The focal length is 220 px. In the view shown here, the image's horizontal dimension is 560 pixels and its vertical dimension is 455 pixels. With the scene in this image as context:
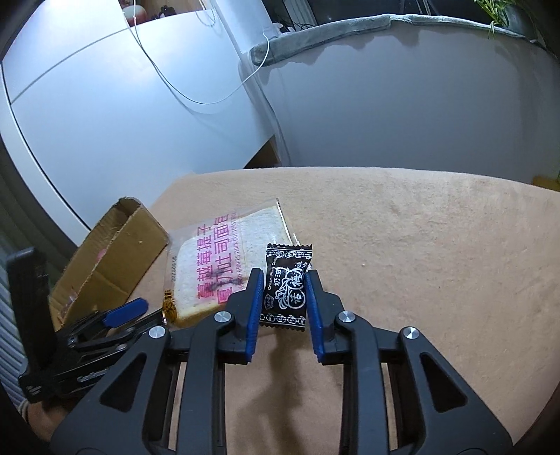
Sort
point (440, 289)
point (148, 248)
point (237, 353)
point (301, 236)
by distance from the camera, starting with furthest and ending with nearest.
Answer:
point (148, 248) → point (301, 236) → point (440, 289) → point (237, 353)

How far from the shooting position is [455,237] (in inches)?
5.05

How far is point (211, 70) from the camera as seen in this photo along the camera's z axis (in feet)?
1.523

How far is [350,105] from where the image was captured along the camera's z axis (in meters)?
0.534

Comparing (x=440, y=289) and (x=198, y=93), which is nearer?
(x=440, y=289)

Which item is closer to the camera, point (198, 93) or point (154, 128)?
point (154, 128)

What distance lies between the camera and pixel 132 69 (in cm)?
28.8

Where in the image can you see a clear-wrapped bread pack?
(209, 273)

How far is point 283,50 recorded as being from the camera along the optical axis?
477 millimetres

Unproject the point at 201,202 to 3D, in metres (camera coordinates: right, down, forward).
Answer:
(-0.115, -0.028, 0.299)

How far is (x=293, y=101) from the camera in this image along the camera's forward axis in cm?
60.6

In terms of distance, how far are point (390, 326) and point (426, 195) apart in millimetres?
125

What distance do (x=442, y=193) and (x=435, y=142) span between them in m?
0.471

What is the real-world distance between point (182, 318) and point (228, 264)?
5.4 cm

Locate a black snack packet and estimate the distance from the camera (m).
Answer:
(287, 286), 0.114 m

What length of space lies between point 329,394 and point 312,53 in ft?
2.219

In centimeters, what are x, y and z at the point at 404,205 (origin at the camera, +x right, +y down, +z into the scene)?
(10.9, -1.5, 16.9)

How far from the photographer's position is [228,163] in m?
0.588

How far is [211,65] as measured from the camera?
1.510ft
